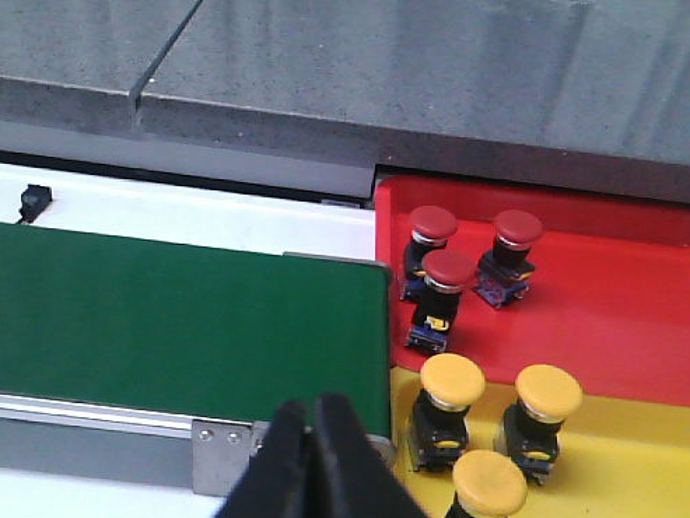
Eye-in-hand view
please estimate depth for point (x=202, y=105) ~60.7 cm.
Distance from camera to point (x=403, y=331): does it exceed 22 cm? Yes.
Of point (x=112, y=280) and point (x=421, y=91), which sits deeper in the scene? Point (x=421, y=91).
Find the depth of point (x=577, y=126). ~65.2 cm.
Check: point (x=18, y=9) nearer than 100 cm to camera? Yes.
